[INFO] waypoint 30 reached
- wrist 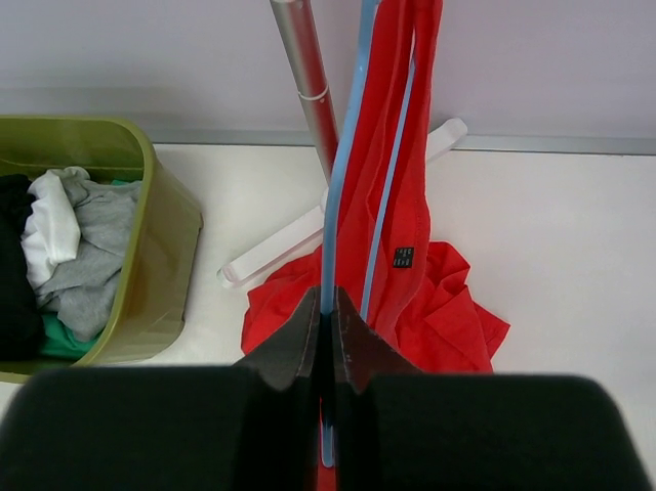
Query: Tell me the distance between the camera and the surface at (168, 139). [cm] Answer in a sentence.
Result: The estimated depth of the surface at (168, 139) from the camera is 62.0 centimetres.
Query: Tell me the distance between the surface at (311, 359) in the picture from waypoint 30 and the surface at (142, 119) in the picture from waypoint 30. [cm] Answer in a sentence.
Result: The vector from the surface at (311, 359) in the picture from waypoint 30 to the surface at (142, 119) in the picture from waypoint 30 has a length of 63.2 centimetres.
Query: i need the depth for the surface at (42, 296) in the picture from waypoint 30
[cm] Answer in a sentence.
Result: The distance between the lens and the surface at (42, 296) in the picture from waypoint 30 is 44.1 centimetres.
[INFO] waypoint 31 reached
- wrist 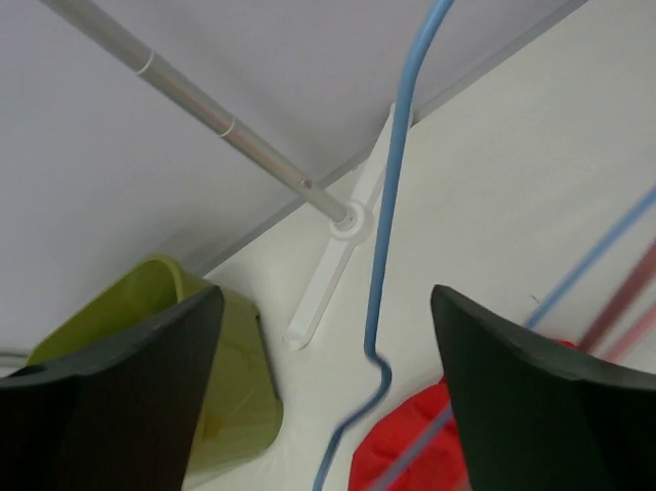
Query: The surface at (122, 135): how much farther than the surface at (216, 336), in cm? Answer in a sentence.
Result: The extra depth of the surface at (122, 135) over the surface at (216, 336) is 33.2 centimetres.
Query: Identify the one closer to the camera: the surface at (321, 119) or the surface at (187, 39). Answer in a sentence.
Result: From the camera's viewpoint, the closer of the surface at (321, 119) and the surface at (187, 39) is the surface at (187, 39).
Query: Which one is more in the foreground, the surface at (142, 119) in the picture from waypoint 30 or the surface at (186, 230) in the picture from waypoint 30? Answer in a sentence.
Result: Weighing the surface at (142, 119) in the picture from waypoint 30 against the surface at (186, 230) in the picture from waypoint 30 for camera distance, the nearer is the surface at (186, 230) in the picture from waypoint 30.
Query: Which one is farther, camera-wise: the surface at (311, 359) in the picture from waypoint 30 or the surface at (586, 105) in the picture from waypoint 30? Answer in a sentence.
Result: Of the surface at (311, 359) in the picture from waypoint 30 and the surface at (586, 105) in the picture from waypoint 30, the one with the larger depth is the surface at (586, 105) in the picture from waypoint 30.
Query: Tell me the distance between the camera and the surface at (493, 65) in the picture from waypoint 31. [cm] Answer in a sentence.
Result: From the lens, the surface at (493, 65) in the picture from waypoint 31 is about 53.7 centimetres away.
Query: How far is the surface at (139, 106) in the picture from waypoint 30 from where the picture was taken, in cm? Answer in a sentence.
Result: The range from the camera to the surface at (139, 106) in the picture from waypoint 30 is 57.0 centimetres.
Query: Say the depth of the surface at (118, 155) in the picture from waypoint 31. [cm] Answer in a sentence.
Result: The picture puts the surface at (118, 155) in the picture from waypoint 31 at a depth of 49.9 centimetres.
